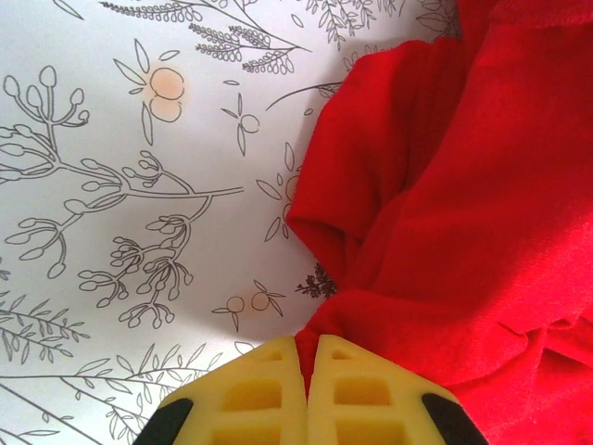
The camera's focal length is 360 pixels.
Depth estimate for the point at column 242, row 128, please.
13 cm.
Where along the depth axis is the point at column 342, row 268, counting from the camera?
13 cm.
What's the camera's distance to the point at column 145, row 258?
11 cm.
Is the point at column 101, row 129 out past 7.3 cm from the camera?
Yes.
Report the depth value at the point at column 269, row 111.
13 cm.
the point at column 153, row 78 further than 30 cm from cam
No.
